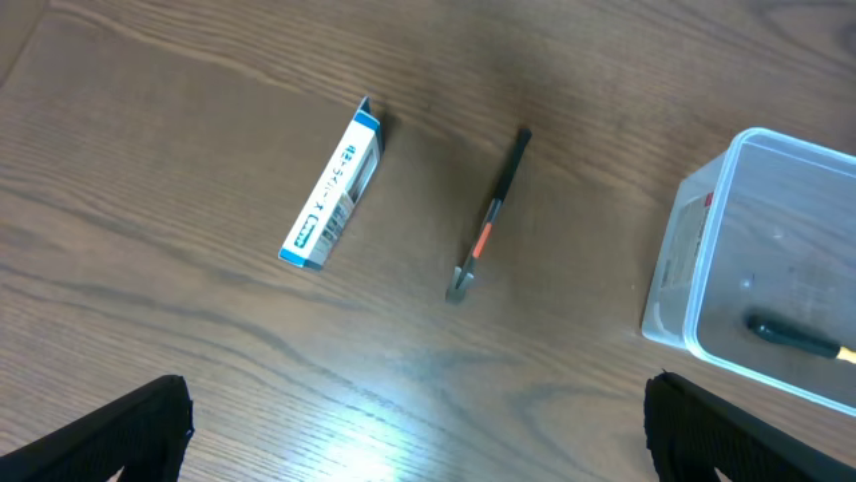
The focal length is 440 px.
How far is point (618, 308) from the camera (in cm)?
40.5
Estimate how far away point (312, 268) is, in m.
0.407
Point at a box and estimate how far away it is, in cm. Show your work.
Pixel: (340, 188)
Endpoints: (296, 266), (377, 120)
Span in pixels = √((377 - 296)² + (266 - 120)²) = 167 px
Actual span ≈ 13.3 cm
Distance from the camera = focal length · actual span / span in pixels = 440 · 13.3 / 167 = 35.0 cm
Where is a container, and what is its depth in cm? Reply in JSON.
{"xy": [759, 241], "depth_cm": 41.3}
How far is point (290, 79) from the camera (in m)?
0.444
